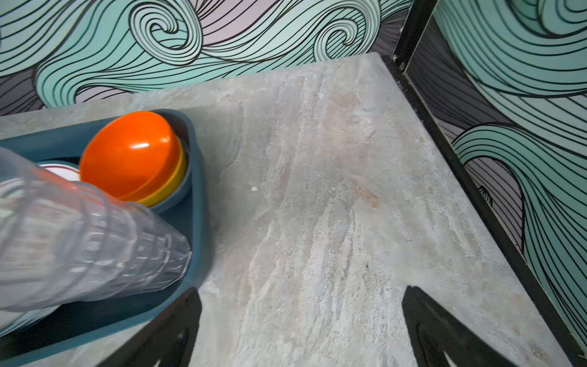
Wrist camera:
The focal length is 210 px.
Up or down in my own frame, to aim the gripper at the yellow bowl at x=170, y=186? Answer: down
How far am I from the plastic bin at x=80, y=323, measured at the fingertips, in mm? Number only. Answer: 311
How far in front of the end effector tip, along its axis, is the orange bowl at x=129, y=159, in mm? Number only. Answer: 195
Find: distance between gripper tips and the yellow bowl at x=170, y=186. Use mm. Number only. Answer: 233
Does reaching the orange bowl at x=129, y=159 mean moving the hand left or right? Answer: left
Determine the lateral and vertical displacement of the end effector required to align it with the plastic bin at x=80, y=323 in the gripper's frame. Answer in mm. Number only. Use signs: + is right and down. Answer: (-255, 157)
